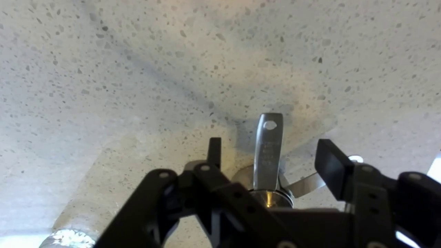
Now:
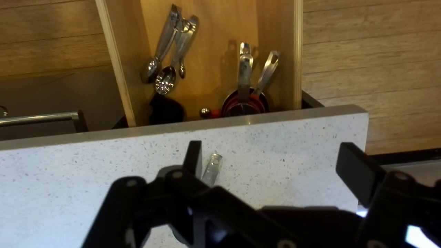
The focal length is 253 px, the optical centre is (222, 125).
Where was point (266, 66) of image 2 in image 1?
out of view
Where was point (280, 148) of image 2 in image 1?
[317, 32]
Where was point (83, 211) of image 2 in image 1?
out of view
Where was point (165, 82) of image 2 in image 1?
out of view
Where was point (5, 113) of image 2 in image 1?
out of view
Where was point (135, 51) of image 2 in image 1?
out of view
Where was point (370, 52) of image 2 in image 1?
out of view
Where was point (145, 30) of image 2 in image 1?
out of view
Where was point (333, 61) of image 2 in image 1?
out of view
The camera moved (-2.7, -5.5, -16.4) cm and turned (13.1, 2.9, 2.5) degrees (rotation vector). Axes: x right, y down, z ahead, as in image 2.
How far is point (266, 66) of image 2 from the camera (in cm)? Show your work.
Match in image 1: out of view, so can't triangulate
Depth by eye ≈ 40.9 cm
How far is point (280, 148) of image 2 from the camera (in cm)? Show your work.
Match in image 1: (317, 32)
Lens distortion: small
Without the rotation = (317, 32) rotated by (-13.1, -2.9, -2.5) degrees = (295, 91)
Shift in y = 91 - 148 = -57 px
Pixels from centre = 91 - 125 = -34 px
Depth = (focal length × move down - pixels from centre × move ahead) / shift = (253 × (-5.5) - (-34) × (-16.4)) / (-57) = (-1391.5 - 557.6) / (-57) = -1949.1 / (-57) = 34.2 cm
